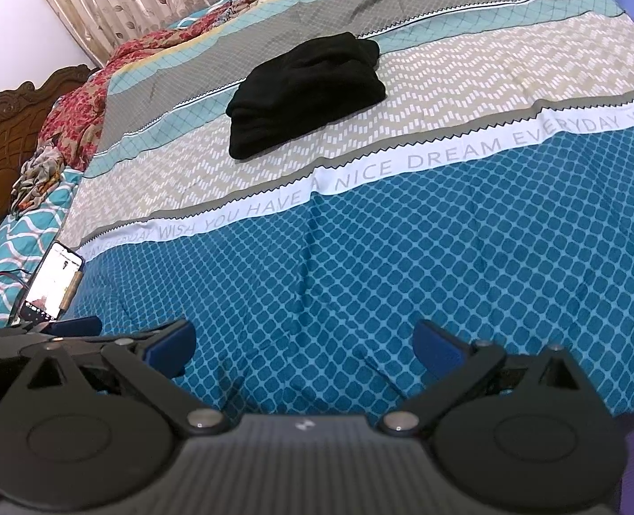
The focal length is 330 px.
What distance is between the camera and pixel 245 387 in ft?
0.815

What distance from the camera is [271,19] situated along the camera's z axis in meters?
0.673

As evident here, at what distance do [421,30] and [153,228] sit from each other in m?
0.578

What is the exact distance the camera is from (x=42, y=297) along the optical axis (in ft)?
1.451

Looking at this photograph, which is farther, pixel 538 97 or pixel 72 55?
pixel 72 55

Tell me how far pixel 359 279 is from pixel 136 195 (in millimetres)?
492

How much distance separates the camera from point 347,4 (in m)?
0.570

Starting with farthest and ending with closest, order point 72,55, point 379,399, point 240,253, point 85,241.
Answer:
point 72,55 > point 85,241 > point 240,253 > point 379,399

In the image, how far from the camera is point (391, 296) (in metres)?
0.240

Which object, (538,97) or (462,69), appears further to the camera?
(462,69)

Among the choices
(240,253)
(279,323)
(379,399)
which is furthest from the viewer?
(240,253)

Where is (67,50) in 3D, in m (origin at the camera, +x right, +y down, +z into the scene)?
(-1.254, -1.032, 1.076)

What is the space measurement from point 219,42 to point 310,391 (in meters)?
0.873

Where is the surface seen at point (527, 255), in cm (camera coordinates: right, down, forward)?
(15.2, 0.0, 20.6)

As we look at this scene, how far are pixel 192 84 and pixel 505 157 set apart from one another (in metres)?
0.721

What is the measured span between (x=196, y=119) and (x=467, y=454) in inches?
29.97

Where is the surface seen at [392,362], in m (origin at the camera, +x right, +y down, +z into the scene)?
(0.050, 0.070, 0.211)

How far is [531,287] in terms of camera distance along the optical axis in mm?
193

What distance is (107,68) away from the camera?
0.975 metres

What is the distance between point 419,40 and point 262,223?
17.52 inches

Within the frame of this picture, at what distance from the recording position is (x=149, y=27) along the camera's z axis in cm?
115.5

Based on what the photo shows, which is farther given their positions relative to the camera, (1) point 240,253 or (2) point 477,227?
(1) point 240,253

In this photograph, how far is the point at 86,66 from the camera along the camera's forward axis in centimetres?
117.8
